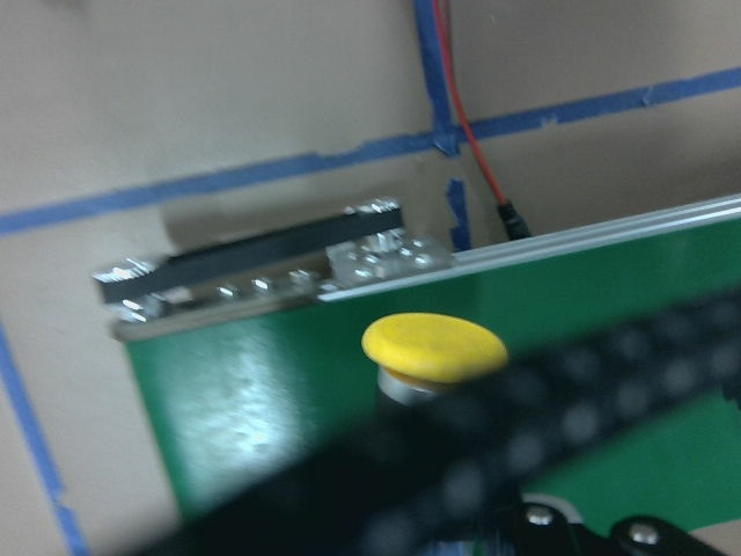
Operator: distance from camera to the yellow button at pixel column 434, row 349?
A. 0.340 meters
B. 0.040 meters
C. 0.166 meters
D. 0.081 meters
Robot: C
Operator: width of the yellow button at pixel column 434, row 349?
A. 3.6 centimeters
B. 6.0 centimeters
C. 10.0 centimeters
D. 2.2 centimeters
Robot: A
